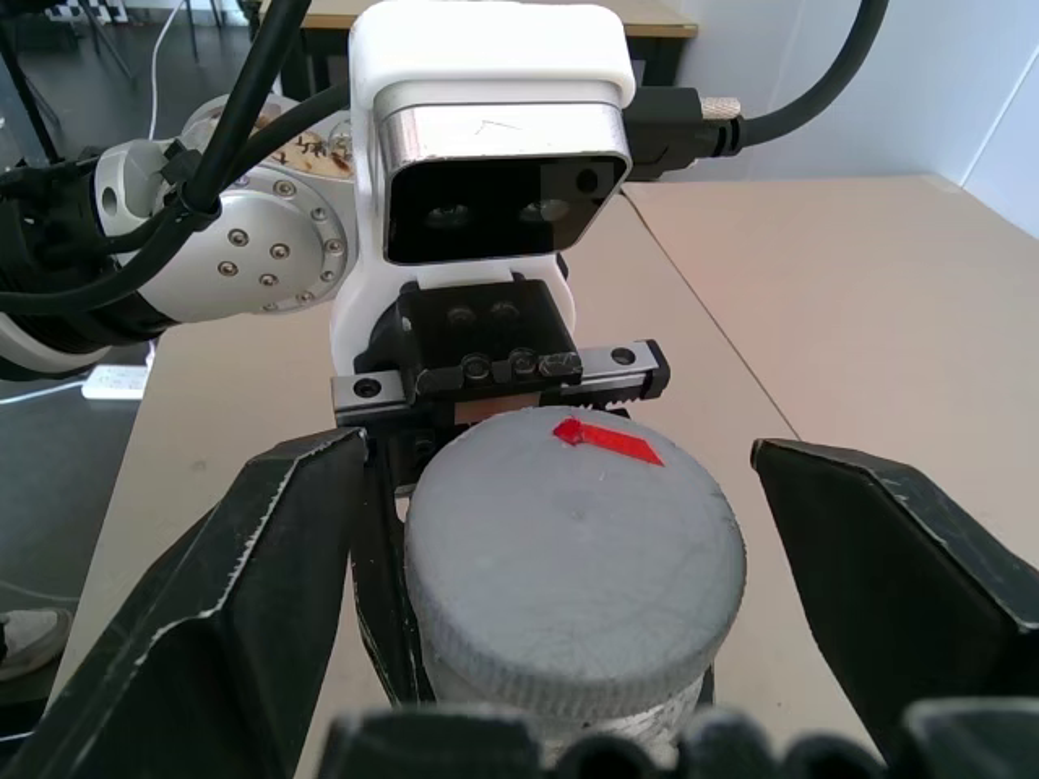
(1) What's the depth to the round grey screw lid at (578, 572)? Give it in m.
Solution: Roughly 0.081 meters from the viewpoint.
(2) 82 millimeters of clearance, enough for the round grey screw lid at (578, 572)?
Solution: Yes
